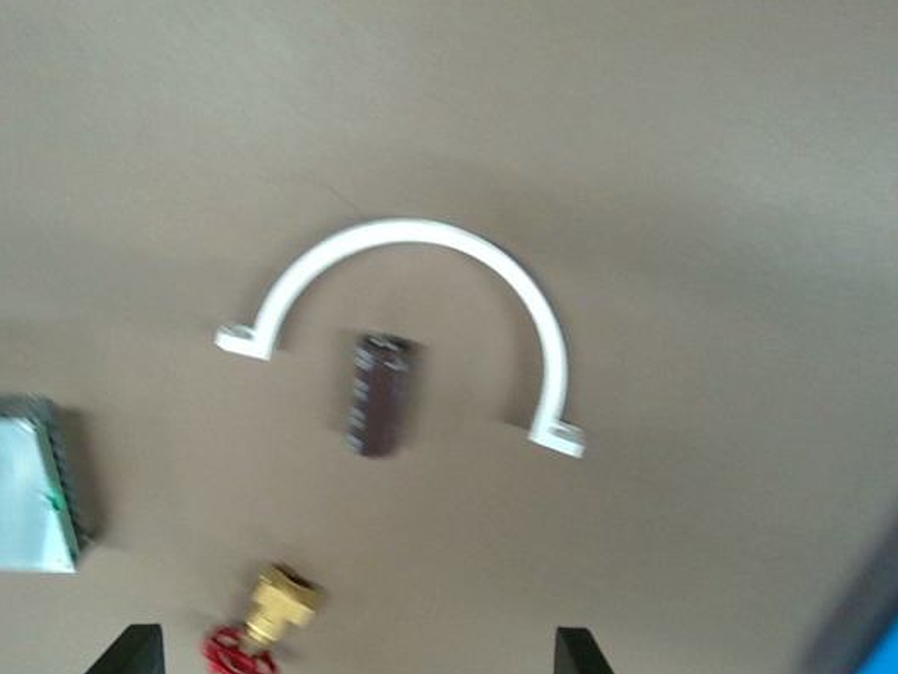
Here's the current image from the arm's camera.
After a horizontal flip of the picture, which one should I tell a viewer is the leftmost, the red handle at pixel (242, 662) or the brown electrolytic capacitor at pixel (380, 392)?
The brown electrolytic capacitor
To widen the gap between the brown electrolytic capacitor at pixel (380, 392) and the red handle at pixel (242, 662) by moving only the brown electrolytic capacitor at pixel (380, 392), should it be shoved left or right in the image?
Right
